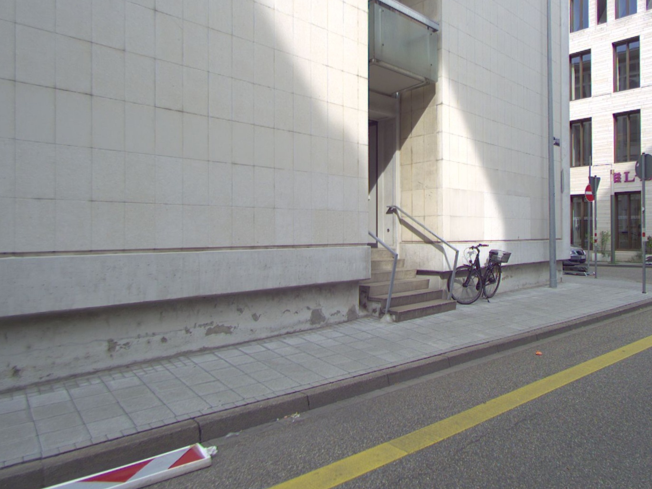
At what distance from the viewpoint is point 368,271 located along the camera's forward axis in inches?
286

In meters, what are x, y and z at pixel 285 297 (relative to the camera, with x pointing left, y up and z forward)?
(0.54, -0.69, 6.51)

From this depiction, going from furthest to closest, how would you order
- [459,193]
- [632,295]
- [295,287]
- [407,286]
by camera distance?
[632,295] > [459,193] > [407,286] > [295,287]

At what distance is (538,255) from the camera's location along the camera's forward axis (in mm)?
11021

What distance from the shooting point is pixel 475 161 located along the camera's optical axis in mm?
9217

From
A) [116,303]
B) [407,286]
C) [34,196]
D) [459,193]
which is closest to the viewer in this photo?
[34,196]

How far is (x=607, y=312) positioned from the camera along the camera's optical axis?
318 inches

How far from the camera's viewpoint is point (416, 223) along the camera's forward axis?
30.0 ft

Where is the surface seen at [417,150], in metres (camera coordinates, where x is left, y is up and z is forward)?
(-1.80, 1.76, 9.04)

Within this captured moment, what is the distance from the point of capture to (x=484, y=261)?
372 inches

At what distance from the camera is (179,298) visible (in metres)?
5.54

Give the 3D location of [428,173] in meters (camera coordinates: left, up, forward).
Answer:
(-1.98, 1.31, 8.84)

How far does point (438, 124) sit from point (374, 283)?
3.22 metres

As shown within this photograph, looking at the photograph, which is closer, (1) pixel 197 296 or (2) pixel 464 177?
(1) pixel 197 296

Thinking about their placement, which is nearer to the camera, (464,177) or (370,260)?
(370,260)

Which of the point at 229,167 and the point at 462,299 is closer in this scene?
the point at 229,167

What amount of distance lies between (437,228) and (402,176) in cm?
134

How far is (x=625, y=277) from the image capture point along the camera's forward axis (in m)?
14.0

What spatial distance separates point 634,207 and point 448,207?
25.2 metres

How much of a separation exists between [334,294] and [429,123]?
3880mm

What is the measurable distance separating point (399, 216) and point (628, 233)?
77.5 ft

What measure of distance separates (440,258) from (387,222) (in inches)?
57.6

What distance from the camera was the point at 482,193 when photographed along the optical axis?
9454 millimetres
